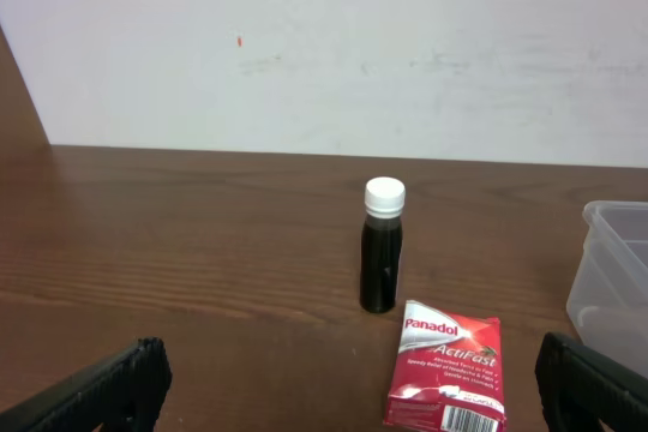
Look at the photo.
To remove the container at 646,301 from the shot by discarding one half, left or right, which half goes? right
Which way, right or left, should a helper shove the red Panadol packet at 445,394, as seen by the camera, so the gap between it and the gripper shrinks? left
Does a rightward nudge carry the red Panadol packet at 445,394 away from the centre or toward the centre of the image? away from the centre
